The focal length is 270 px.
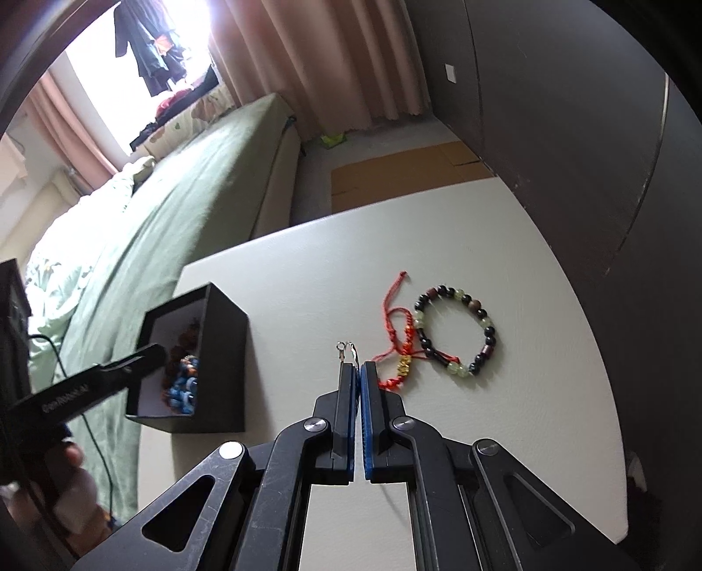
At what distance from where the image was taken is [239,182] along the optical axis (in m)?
0.60

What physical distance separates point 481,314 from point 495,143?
89.9 cm

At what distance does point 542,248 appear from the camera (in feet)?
0.64

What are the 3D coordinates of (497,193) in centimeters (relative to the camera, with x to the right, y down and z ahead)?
(15.2, -11.5, 24.3)

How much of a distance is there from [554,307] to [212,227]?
549mm

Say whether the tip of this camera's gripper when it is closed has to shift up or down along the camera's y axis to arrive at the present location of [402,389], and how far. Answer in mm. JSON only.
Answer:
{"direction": "down", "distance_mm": 24}

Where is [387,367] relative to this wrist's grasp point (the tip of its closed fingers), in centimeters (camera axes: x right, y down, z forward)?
(2.2, 1.0, 6.1)

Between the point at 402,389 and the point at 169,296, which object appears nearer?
the point at 402,389

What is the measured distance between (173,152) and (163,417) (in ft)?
5.85

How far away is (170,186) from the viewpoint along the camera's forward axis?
707 mm

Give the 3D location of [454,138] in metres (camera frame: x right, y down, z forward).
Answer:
(0.499, -0.819, 1.108)

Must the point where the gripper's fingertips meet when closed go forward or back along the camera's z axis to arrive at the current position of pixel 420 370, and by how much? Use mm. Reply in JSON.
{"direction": "forward", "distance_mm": 53}

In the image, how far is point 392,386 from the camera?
0.592ft

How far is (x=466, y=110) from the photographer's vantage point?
0.85 metres

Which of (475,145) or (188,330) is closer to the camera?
(188,330)

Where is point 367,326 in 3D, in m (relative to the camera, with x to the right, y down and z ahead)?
(0.010, 0.019, 0.214)

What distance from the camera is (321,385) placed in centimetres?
19.8

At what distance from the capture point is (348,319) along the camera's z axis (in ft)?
0.73

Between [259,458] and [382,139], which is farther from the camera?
[382,139]

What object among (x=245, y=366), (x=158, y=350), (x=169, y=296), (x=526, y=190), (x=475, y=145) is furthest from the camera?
(x=475, y=145)

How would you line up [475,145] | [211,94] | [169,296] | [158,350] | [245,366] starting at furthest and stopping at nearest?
1. [211,94]
2. [475,145]
3. [169,296]
4. [245,366]
5. [158,350]

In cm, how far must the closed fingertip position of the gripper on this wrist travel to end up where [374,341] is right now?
7.7

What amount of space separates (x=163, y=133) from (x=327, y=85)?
112.3 centimetres

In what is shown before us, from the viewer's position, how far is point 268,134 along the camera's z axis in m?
0.86

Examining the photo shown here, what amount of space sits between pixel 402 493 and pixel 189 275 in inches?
14.43

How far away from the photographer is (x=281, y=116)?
3.392 feet

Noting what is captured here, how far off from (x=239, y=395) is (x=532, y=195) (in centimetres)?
87.0
